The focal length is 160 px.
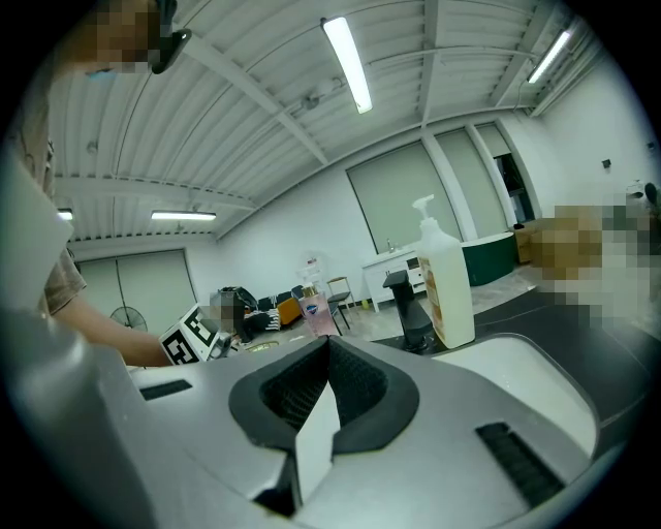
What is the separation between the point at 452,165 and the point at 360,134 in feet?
5.685

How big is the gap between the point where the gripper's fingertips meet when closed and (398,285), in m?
0.217

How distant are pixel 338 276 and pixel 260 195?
8.102 feet

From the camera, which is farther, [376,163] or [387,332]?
[376,163]

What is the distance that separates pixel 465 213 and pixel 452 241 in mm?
2847

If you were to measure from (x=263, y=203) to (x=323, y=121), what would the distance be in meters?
2.092

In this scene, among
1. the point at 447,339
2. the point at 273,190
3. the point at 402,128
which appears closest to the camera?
the point at 447,339

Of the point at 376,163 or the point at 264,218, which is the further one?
the point at 264,218

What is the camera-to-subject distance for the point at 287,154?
2276 millimetres

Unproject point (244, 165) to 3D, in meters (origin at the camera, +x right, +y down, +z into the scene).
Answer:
(-1.402, -1.564, 2.124)

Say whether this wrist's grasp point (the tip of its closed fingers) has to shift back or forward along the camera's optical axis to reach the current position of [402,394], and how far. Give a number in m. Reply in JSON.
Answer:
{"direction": "back", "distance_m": 0.053}

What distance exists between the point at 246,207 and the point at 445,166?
155.95 inches

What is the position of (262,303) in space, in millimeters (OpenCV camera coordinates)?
(-1654, 1020, 3589)

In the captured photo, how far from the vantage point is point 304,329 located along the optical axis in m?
2.512

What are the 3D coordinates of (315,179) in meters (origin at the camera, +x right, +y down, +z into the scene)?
(-0.300, -1.673, 2.945)

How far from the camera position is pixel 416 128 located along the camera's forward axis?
7.119 feet

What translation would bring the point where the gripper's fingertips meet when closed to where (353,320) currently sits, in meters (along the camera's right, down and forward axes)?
(0.375, 0.878, 2.247)

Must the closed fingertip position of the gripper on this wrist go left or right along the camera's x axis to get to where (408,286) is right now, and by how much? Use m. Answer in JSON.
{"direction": "right", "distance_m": 0.172}

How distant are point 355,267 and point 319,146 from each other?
225.0 cm

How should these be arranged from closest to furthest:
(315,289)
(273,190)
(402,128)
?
(315,289) → (402,128) → (273,190)

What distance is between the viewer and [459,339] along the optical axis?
0.815 ft

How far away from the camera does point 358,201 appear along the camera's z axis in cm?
275.3

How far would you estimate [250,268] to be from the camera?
3689mm

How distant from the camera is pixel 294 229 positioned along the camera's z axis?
3181 mm

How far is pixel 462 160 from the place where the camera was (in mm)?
2012

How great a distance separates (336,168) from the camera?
2.799 m
